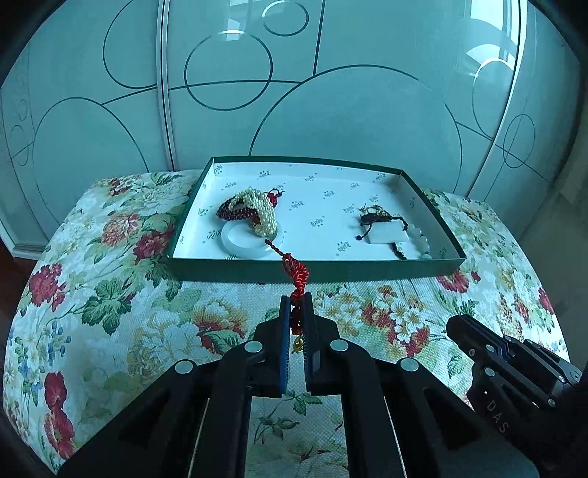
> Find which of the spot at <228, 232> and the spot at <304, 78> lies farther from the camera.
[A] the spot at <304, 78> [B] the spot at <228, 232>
A
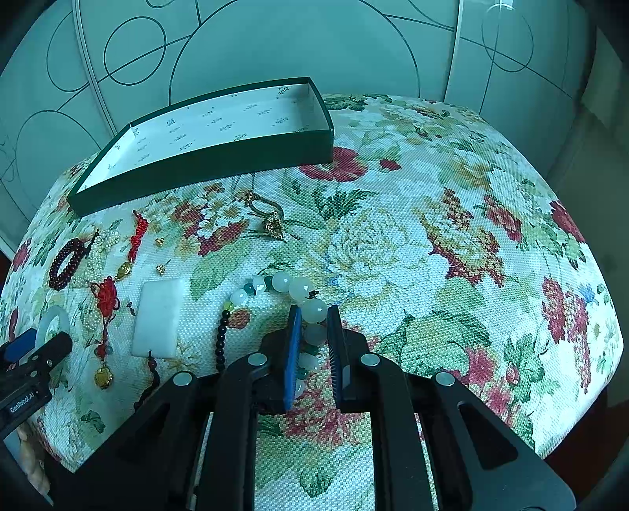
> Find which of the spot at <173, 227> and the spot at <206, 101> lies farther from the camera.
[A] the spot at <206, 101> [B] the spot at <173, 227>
A
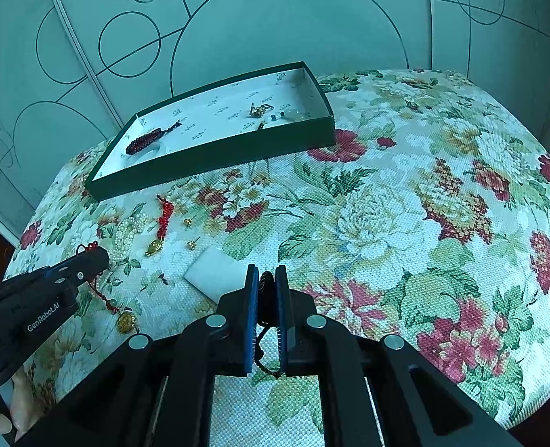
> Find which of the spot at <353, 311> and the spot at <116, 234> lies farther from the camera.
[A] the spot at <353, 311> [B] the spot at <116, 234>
B
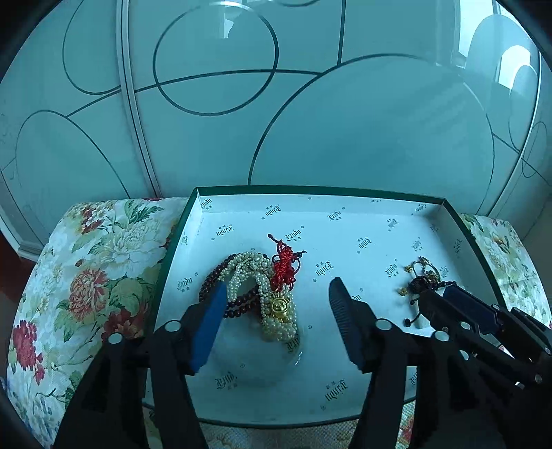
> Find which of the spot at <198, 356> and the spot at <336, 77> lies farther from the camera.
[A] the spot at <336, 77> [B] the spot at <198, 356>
A
